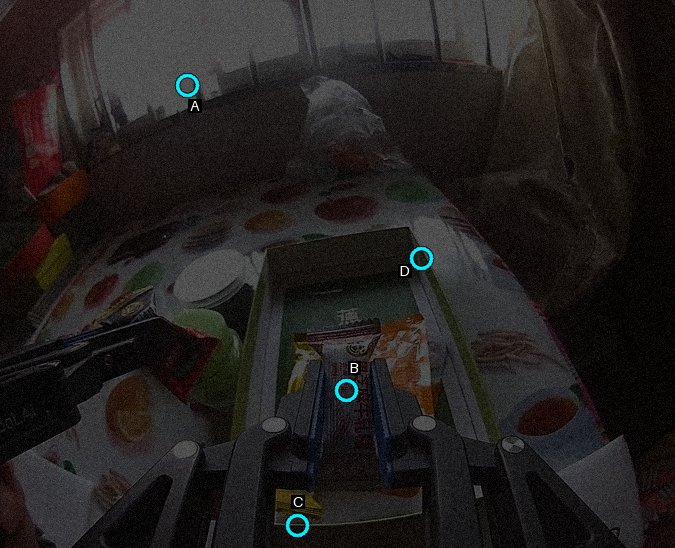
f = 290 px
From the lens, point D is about 25.5 cm away.
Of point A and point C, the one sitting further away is point A.
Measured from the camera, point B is 10.5 cm away.
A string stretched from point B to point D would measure 17.7 cm.
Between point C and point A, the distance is 79.4 cm.
